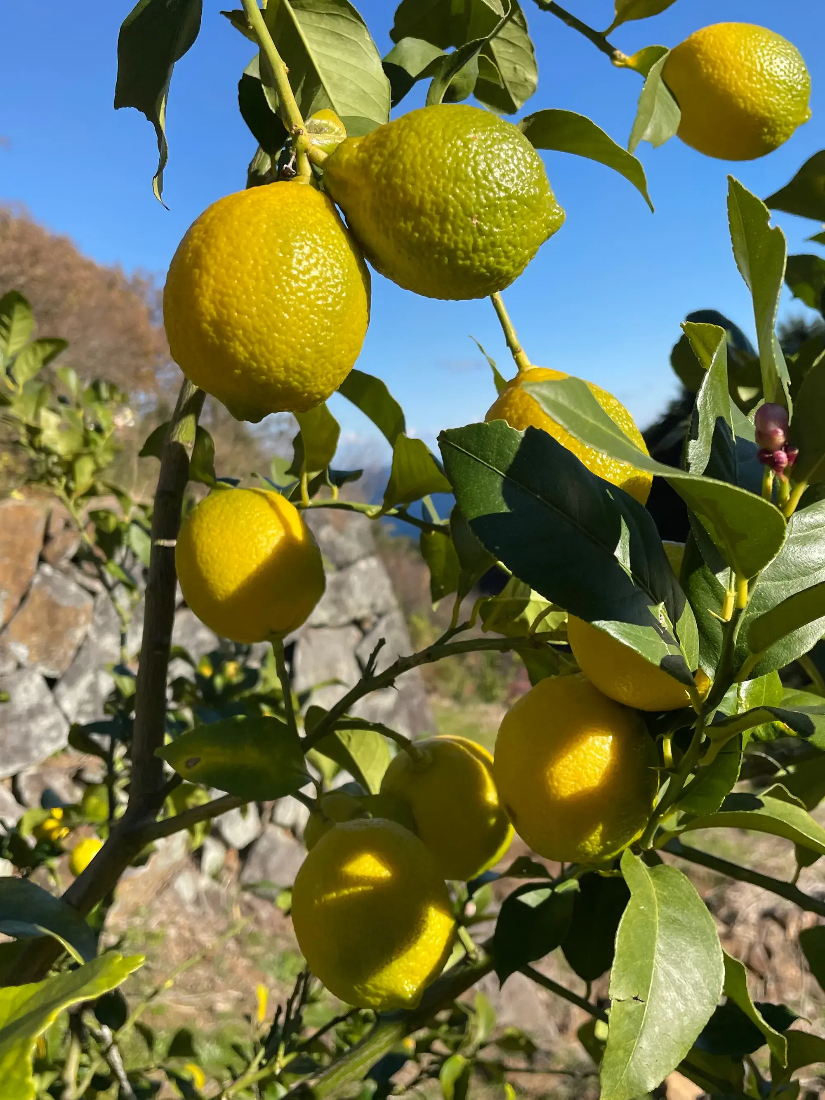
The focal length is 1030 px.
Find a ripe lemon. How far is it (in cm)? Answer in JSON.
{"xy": [444, 200], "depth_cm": 34.6}
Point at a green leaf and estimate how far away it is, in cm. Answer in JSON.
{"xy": [704, 496], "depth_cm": 29.9}
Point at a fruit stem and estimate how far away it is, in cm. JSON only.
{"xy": [510, 333], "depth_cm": 43.8}
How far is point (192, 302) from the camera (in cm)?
35.2
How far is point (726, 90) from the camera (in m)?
0.549
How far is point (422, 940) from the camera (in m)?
0.438
